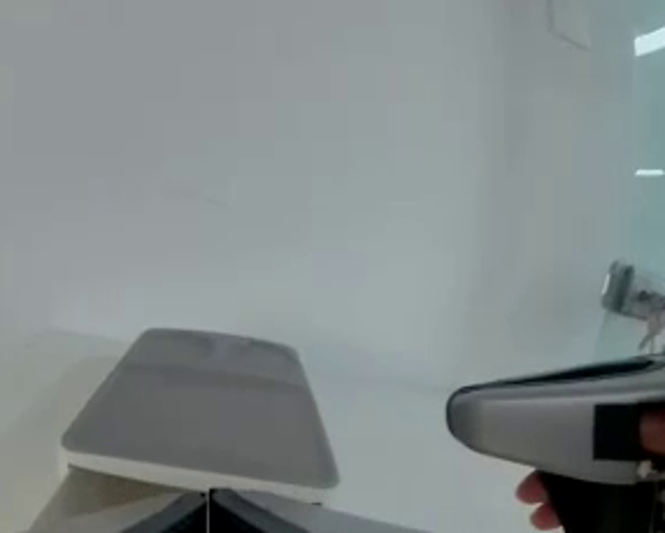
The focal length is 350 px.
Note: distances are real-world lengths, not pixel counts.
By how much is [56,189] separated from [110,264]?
15.8cm

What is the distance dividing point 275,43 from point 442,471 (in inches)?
24.14

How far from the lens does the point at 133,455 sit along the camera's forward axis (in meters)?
0.18

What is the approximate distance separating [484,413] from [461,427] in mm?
12

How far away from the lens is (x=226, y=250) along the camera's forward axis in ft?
1.70

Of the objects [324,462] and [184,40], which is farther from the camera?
[184,40]

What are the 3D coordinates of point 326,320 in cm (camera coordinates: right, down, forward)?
(-0.7, 8.4, 56.3)

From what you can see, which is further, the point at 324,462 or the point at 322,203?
the point at 322,203

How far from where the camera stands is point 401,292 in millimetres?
578

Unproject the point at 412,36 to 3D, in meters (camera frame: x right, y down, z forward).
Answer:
(0.140, -0.349, 0.529)

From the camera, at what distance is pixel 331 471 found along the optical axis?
8.79 inches

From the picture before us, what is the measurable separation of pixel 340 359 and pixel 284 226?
23.2 cm

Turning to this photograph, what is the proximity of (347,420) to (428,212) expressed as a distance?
1.076ft

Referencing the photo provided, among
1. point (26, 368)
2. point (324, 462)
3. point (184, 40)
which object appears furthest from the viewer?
point (184, 40)

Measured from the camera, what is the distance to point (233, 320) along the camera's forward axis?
53.5cm

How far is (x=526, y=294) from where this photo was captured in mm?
620

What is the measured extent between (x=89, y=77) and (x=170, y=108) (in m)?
0.15

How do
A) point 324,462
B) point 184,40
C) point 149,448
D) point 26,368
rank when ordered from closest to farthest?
point 149,448 → point 324,462 → point 26,368 → point 184,40

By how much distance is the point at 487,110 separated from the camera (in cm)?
56.4

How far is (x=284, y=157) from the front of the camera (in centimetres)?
51.8

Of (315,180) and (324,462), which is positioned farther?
(315,180)

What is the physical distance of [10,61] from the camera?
40.3cm

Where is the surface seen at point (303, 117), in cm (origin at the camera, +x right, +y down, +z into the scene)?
(-3.4, -21.8, 51.6)
